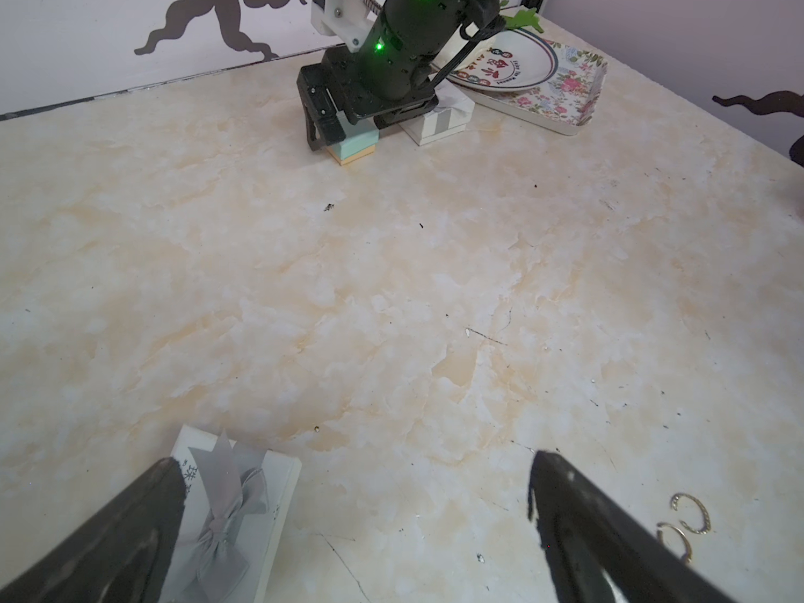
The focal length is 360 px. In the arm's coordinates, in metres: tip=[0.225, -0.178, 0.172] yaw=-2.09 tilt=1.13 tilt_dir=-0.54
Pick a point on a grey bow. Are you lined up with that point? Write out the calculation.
Grey bow: at (224, 519)
Where the gripper would land, going straight down: (343, 532)
Gap right in the picture ~ -0.063 m
Gap up in the picture ~ 0.002 m
Picture right, in the arm's axes = (cos(yaw), sin(yaw)) = (cos(-2.09), sin(-2.09)) = (-0.496, -0.868)
Picture up, in the arm's axes = (-sin(yaw), cos(yaw)) = (0.868, -0.496)
Move = gap right * picture right + gap up * picture up = -0.063 * (-0.496, -0.868) + 0.002 * (0.868, -0.496) = (0.033, 0.054) m
New position = tip + move = (0.225, -0.178) + (0.033, 0.054) = (0.258, -0.124) m
Length of the move = sqrt(0.033**2 + 0.054**2) = 0.063 m
Lined up (within 0.02 m)? 0.063 >= 0.02, so no
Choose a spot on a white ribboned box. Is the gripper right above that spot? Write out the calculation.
White ribboned box: at (439, 117)
Where the gripper would land, going straight down: (343, 532)
Gap right in the picture ~ 0.109 m
Gap up in the picture ~ 0.374 m
Picture right, in the arm's axes = (cos(yaw), sin(yaw)) = (cos(-2.09), sin(-2.09)) = (-0.496, -0.868)
Picture up, in the arm's axes = (-sin(yaw), cos(yaw)) = (0.868, -0.496)
Move = gap right * picture right + gap up * picture up = 0.109 * (-0.496, -0.868) + 0.374 * (0.868, -0.496) = (0.271, -0.280) m
New position = tip + move = (0.225, -0.178) + (0.271, -0.280) = (0.496, -0.458) m
Length of the move = sqrt(0.271**2 + (-0.280)**2) = 0.390 m
Lined up (within 0.02 m)? 0.390 >= 0.02, so no
